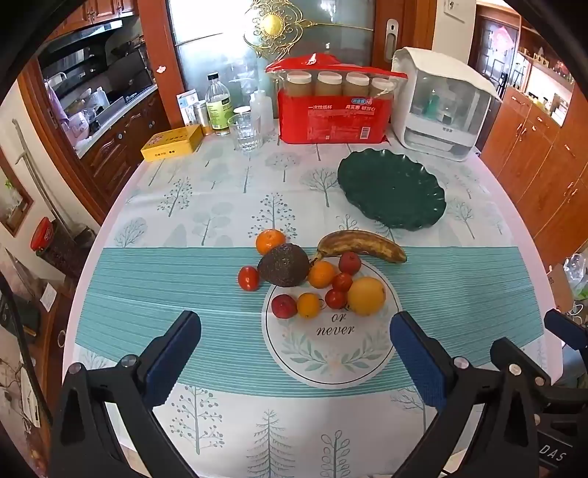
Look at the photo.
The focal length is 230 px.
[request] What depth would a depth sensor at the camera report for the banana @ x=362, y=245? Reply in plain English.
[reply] It's about 34 centimetres away.
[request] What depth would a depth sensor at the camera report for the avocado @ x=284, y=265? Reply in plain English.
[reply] It's about 30 centimetres away.
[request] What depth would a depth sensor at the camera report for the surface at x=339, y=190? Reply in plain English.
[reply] It's about 44 centimetres away.
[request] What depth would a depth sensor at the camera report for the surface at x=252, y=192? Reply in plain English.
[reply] It's about 45 centimetres away.
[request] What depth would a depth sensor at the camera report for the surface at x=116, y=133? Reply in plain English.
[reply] It's about 105 centimetres away.
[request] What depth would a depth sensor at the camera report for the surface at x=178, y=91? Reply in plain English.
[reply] It's about 53 centimetres away.
